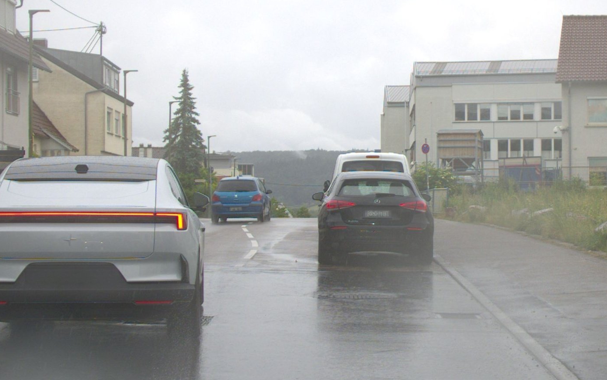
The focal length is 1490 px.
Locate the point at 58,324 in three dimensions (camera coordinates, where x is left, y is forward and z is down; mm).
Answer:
(1843, 11291, 1003)

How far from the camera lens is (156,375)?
11.2 metres

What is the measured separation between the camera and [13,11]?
56915mm

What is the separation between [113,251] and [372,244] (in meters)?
11.4

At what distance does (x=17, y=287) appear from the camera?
1128cm

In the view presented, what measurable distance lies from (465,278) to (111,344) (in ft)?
30.8

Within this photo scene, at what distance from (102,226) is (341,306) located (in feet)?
37.3

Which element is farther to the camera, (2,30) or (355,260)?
(2,30)

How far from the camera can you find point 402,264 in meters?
23.5

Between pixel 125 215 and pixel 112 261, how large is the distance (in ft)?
1.18

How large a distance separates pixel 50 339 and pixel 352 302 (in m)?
11.5

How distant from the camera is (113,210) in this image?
11.4 metres

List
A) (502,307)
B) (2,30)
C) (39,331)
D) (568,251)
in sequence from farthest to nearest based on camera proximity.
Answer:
(2,30) > (568,251) > (502,307) > (39,331)

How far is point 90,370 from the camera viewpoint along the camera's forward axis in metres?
11.2

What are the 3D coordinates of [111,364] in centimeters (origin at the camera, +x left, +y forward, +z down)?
(145, 1125, 130)

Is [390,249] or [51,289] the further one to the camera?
[390,249]

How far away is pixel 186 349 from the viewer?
11560 millimetres

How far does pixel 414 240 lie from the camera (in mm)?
22431

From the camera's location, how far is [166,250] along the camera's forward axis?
1144cm

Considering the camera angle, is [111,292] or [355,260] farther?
[355,260]

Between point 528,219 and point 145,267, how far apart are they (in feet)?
86.4

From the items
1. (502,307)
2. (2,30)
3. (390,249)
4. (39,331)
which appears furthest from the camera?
(2,30)

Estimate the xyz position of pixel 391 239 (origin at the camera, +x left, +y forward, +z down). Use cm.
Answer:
(-132, 2235, 73)
